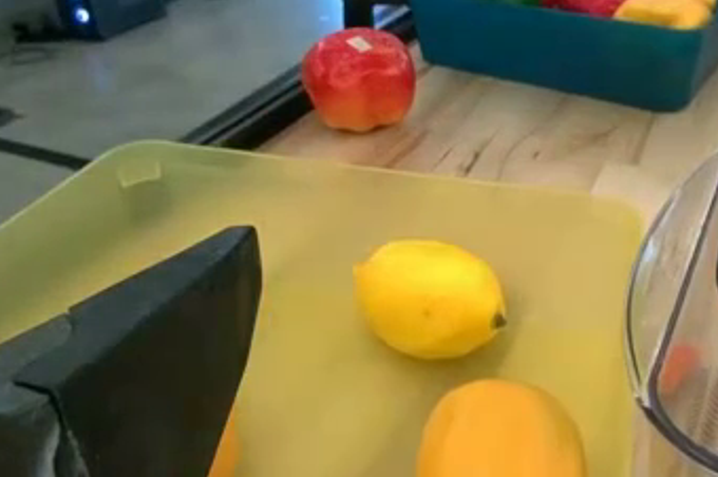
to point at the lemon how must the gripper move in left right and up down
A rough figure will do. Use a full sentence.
The alignment correction needed for the lemon in the gripper's frame is 0 in left and 4 in down.
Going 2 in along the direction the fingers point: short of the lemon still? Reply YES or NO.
YES
